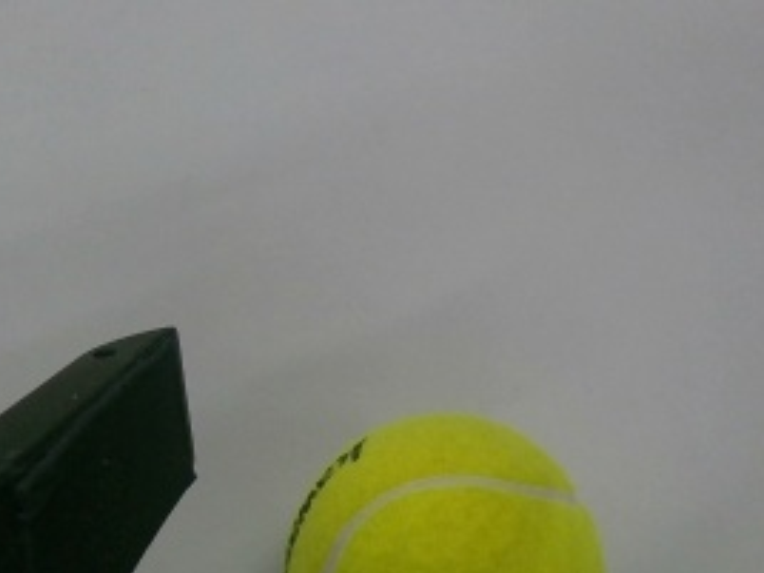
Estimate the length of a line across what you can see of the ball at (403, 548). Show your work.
Real span: about 6.3 cm
Edges: (286, 548), (602, 548)
Apparent span = 602 - 286 = 316 px
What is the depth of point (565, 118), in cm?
25.6
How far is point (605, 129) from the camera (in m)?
0.258
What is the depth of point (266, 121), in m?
0.224
